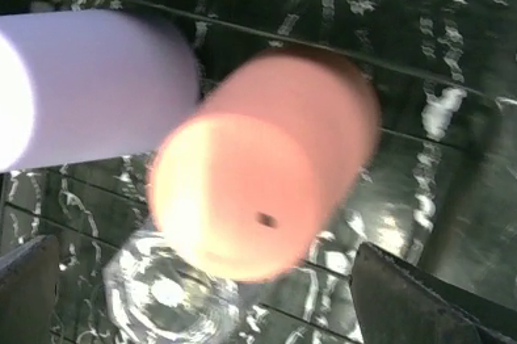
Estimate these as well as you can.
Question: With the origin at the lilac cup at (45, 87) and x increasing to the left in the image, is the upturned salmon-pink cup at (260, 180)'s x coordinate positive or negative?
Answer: Negative.

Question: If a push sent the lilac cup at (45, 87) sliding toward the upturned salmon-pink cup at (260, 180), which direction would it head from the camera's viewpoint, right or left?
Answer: Right.

